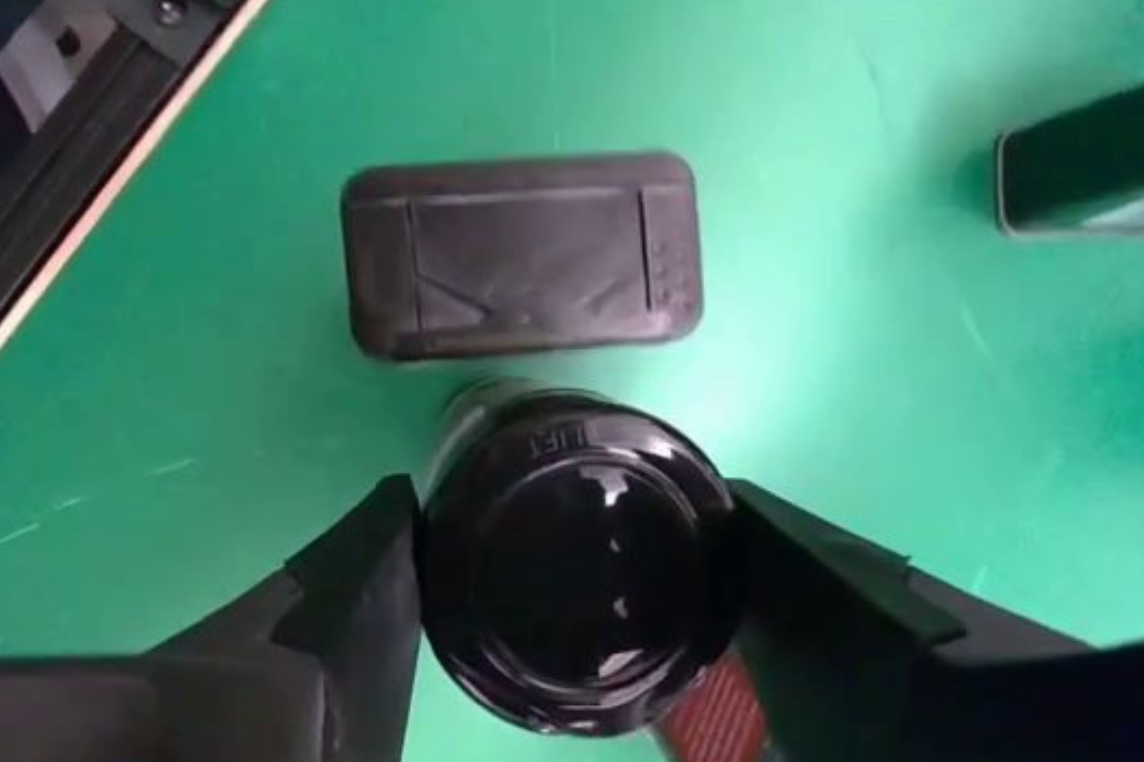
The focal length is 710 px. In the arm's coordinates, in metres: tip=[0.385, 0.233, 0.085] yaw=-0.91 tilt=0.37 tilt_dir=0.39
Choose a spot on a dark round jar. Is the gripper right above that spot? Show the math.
Dark round jar: pixel (578, 552)
Where the gripper would land: (576, 507)
Error right in the image ≈ -0.003 m
Error up in the image ≈ -0.003 m
Image right, in the arm's axes = (cos(yaw), sin(yaw)) = (cos(-0.91), sin(-0.91)) = (0.614, -0.790)
Image up, in the arm's axes = (-sin(yaw), cos(yaw)) = (0.790, 0.614)
Move = error right * image right + error up * image up = -0.003 * (0.614, -0.790) + (-0.003) * (0.790, 0.614) = (-0.004, 0.001) m
Target = tip + move = (0.385, 0.233) + (-0.004, 0.001) = (0.381, 0.234) m
Length of the move = sqrt((-0.004)^2 + 0.001^2) = 0.004 m
Lined up (within 0.02 m)? 0.004 < 0.02, so yes
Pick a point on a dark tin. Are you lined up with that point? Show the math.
Dark tin: pixel (519, 257)
Where the gripper would land: (576, 507)
Error right in the image ≈ -0.009 m
Error up in the image ≈ 0.037 m
Image right, in the arm's axes = (cos(yaw), sin(yaw)) = (cos(-0.91), sin(-0.91)) = (0.614, -0.790)
Image up, in the arm's axes = (-sin(yaw), cos(yaw)) = (0.790, 0.614)
Move = error right * image right + error up * image up = -0.009 * (0.614, -0.790) + 0.037 * (0.790, 0.614) = (0.024, 0.030) m
Target = tip + move = (0.385, 0.233) + (0.024, 0.030) = (0.409, 0.263) m
Length of the move = sqrt(0.024^2 + 0.030^2) = 0.038 m
Lined up (within 0.02 m)? 0.038 >= 0.02, so no
